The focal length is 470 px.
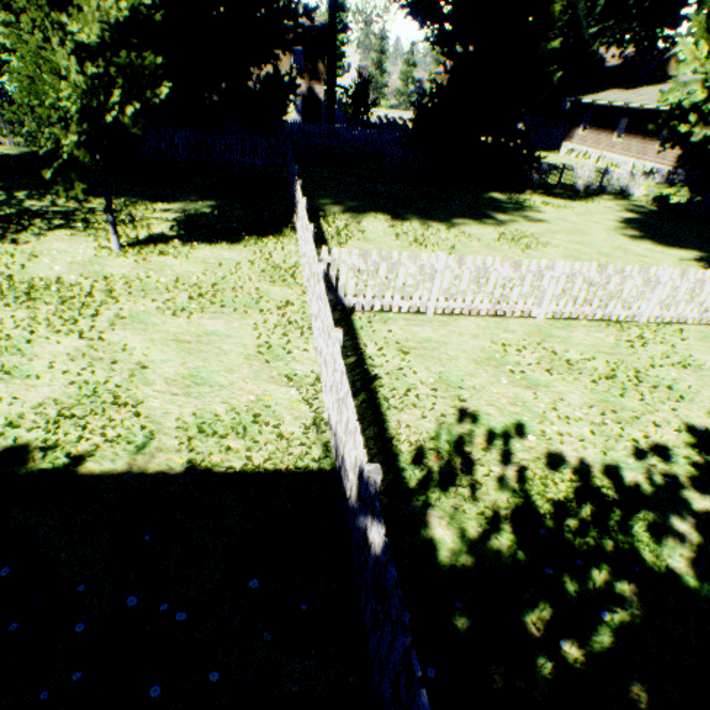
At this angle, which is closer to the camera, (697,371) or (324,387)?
(324,387)

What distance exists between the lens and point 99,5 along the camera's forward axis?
8.86 metres

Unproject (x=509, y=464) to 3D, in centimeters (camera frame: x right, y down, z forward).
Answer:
(201, 145, 607)

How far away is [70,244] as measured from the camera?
11400 mm

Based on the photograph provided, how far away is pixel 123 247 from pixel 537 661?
11.8m

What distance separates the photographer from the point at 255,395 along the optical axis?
6751 mm

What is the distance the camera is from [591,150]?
138ft

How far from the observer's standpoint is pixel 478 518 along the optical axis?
5.17m

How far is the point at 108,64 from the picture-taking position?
30.9 feet

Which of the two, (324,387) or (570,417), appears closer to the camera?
(324,387)

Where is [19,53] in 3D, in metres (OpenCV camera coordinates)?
(-6.67, -5.94, 9.53)

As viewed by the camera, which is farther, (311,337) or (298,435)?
(311,337)

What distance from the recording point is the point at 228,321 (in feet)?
28.7

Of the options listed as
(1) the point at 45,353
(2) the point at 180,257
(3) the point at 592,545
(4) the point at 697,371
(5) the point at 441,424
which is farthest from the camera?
(2) the point at 180,257

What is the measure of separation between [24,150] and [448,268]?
70.7 ft

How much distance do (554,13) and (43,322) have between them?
24.3 meters

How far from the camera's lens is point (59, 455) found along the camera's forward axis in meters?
5.25

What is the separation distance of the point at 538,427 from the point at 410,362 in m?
2.35

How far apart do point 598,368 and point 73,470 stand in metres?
8.56

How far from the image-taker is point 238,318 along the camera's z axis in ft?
29.2

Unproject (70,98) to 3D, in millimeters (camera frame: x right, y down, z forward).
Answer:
(-5821, -5194, 9779)

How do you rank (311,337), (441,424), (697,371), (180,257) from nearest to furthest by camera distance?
(441,424) → (311,337) → (697,371) → (180,257)

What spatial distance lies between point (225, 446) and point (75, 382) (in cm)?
259
